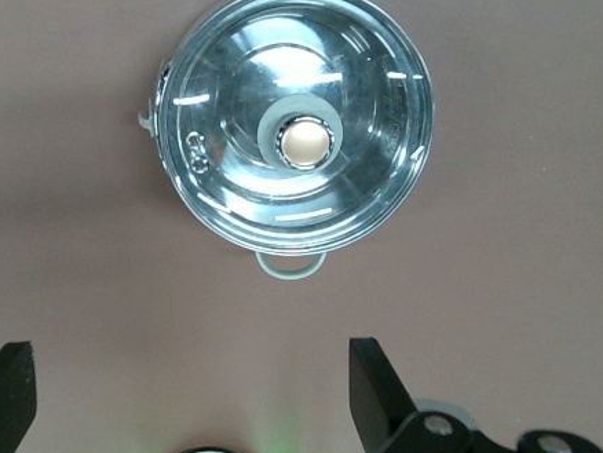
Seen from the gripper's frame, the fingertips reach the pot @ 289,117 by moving 61 mm to the right, 59 mm up and 259 mm forward.
